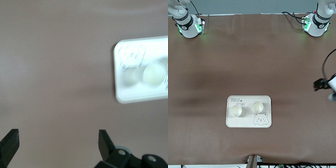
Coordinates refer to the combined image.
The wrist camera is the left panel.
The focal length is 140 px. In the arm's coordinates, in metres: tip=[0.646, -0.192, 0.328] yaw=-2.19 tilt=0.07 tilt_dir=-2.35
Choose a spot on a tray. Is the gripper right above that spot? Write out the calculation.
Tray: at (122, 94)
Going straight down, the gripper lands at: (57, 93)
Gap right in the picture ≈ 0.239 m
Gap up in the picture ≈ -0.011 m
Picture right, in the arm's axes = (cos(yaw), sin(yaw)) = (cos(-2.19), sin(-2.19)) = (-0.580, -0.814)
Picture up, in the arm's axes = (-sin(yaw), cos(yaw)) = (0.814, -0.580)
Move = gap right × picture right + gap up × picture up = 0.239 × (-0.580, -0.814) + (-0.011) × (0.814, -0.580) = (-0.148, -0.188) m
Goal = tip + move = (0.646, -0.192) + (-0.148, -0.188) = (0.498, -0.380) m
Length of the move = √((-0.148)² + (-0.188)²) = 0.239 m
Lined up (within 0.02 m)? 0.239 ≥ 0.02, so no
